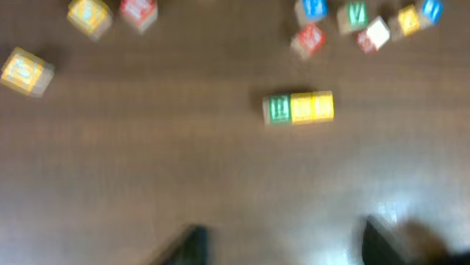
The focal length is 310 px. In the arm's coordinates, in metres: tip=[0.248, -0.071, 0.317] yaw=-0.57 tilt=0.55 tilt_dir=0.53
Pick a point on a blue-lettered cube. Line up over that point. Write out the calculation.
Blue-lettered cube: pixel (310, 6)
Going straight down, the gripper lands at: (204, 159)
Gap right in the picture ≈ 0.133 m
Gap up in the picture ≈ 0.206 m
Picture right, in the arm's axes = (cos(yaw), sin(yaw)) = (cos(-0.57), sin(-0.57)) = (0.842, -0.540)
Picture up, in the arm's axes = (-sin(yaw), cos(yaw)) = (0.540, 0.842)
Move = gap right * picture right + gap up * picture up = 0.133 * (0.842, -0.540) + 0.206 * (0.540, 0.842) = (0.223, 0.102) m
New position = tip + move = (0.248, -0.071) + (0.223, 0.102) = (0.471, 0.031) m
Length of the move = sqrt(0.223^2 + 0.102^2) = 0.245 m
Lined up before moving (within 0.02 m)? 0.245 >= 0.02, so no
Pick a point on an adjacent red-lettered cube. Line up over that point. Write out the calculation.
Adjacent red-lettered cube: pixel (139, 5)
Going straight down, the gripper lands at: (204, 159)
Gap right in the picture ≈ -0.080 m
Gap up in the picture ≈ 0.180 m
Picture right, in the arm's axes = (cos(yaw), sin(yaw)) = (cos(-0.57), sin(-0.57)) = (0.842, -0.540)
Picture up, in the arm's axes = (-sin(yaw), cos(yaw)) = (0.540, 0.842)
Move = gap right * picture right + gap up * picture up = -0.080 * (0.842, -0.540) + 0.180 * (0.540, 0.842) = (0.030, 0.195) m
New position = tip + move = (0.248, -0.071) + (0.030, 0.195) = (0.278, 0.124) m
Length of the move = sqrt(0.030^2 + 0.195^2) = 0.197 m
Lined up before moving (within 0.02 m)? 0.197 >= 0.02, so no
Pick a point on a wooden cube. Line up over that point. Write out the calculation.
Wooden cube: pixel (27, 74)
Going straight down, the gripper lands at: (204, 159)
Gap right in the picture ≈ -0.190 m
Gap up in the picture ≈ 0.092 m
Picture right, in the arm's axes = (cos(yaw), sin(yaw)) = (cos(-0.57), sin(-0.57)) = (0.842, -0.540)
Picture up, in the arm's axes = (-sin(yaw), cos(yaw)) = (0.540, 0.842)
Move = gap right * picture right + gap up * picture up = -0.190 * (0.842, -0.540) + 0.092 * (0.540, 0.842) = (-0.110, 0.180) m
New position = tip + move = (0.248, -0.071) + (-0.110, 0.180) = (0.138, 0.109) m
Length of the move = sqrt((-0.110)^2 + 0.180^2) = 0.211 m
Lined up before moving (within 0.02 m)? 0.211 >= 0.02, so no
